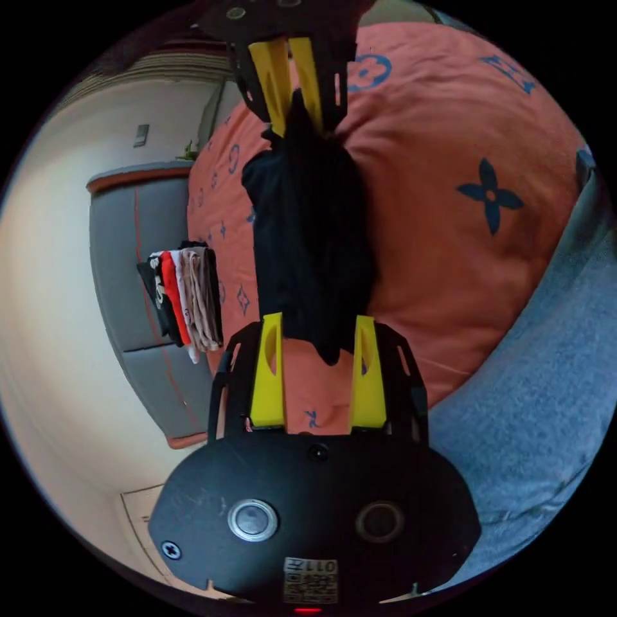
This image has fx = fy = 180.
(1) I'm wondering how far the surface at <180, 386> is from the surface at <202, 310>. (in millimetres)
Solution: They're about 989 millimetres apart.
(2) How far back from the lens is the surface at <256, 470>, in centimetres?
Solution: About 4.1 centimetres from the camera.
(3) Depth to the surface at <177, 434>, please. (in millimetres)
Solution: About 1168 millimetres.
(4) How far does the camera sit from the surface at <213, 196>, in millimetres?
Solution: Roughly 445 millimetres from the viewpoint.
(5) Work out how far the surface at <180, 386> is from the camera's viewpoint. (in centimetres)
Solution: 109.6 centimetres from the camera.
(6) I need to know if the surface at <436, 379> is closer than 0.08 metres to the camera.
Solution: No.
